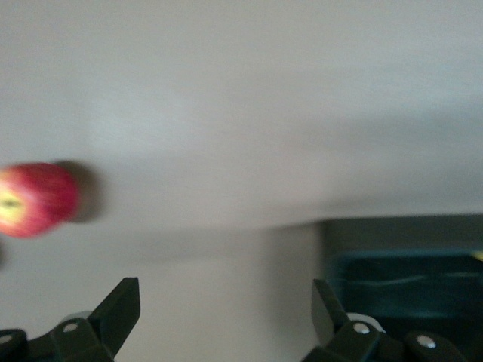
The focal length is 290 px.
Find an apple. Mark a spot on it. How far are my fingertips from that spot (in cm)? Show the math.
Where the fingertips would meet: pixel (225, 294), depth ≈ 16.4 cm
Apple: pixel (39, 192), depth ≈ 26.2 cm
Forward = object depth − fingertip depth = 26.2 − 16.4 = 9.8 cm
Right of the fingertips ≈ -17.4 cm
Down from the fingertips ≈ -5.5 cm
Total distance = √(forward² + right² + down²) = √(9.8² + (-17.4)² + (-5.5)²) = 20.7 cm
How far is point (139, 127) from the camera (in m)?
0.296
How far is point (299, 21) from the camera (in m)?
0.266
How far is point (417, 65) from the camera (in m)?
0.263
